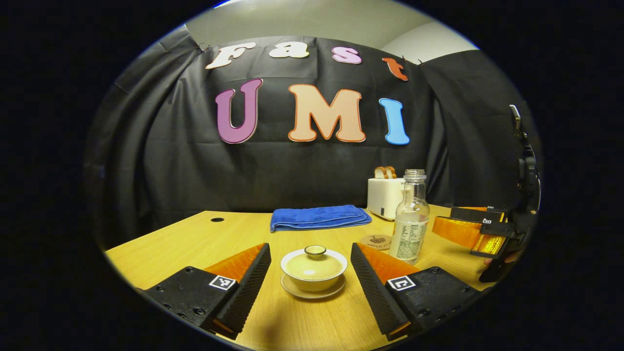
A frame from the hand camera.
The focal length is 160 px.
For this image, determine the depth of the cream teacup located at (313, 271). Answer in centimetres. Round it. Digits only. 15
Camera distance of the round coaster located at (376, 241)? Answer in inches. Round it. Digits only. 12
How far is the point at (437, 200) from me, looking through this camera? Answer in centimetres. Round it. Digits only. 59
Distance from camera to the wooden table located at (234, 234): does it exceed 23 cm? Yep.
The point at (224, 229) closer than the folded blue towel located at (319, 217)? Yep.
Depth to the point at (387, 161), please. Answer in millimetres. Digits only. 668
